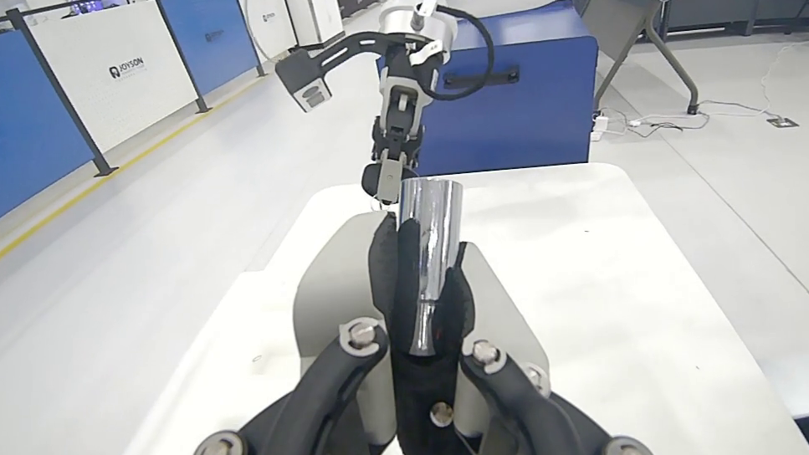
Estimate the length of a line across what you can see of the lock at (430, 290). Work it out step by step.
Real span ≈ 5.4 cm
Edge pixels: (430, 177), (430, 355)
Span in the image = 355 − 177 = 178 px
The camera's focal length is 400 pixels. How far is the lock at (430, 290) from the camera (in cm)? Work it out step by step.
Depth = focal length × real span / span in the image = 400 × 5.4 / 178 = 12.1 cm
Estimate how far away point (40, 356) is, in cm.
145.4
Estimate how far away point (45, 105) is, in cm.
260.9
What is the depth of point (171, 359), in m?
1.349
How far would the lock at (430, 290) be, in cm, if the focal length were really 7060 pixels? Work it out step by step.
Depth = focal length × real span / span in the image = 7060 × 5.4 / 178 = 214.2 cm
